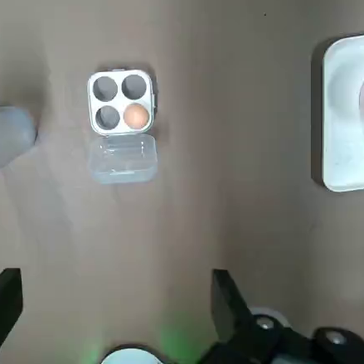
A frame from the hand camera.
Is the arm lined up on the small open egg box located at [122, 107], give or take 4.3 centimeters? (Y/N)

N

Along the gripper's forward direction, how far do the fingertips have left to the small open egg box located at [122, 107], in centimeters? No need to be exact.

38 centimeters from the fingertips.

